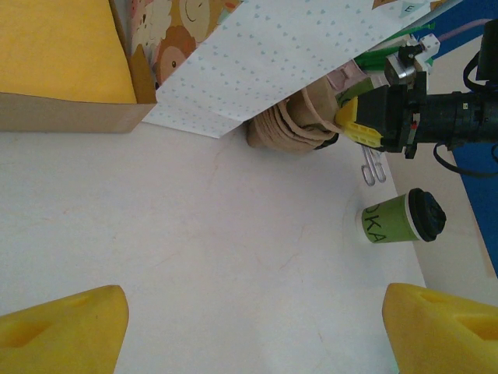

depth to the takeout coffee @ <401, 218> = 19 in
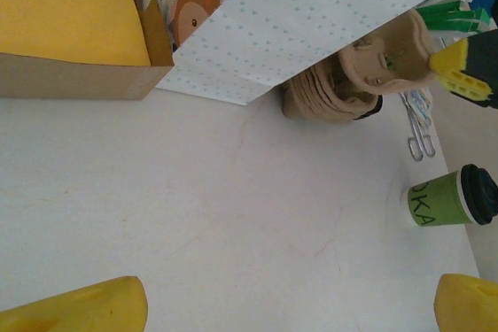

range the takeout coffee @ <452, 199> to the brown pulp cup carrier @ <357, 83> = 10 in
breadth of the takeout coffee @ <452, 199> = 3 in
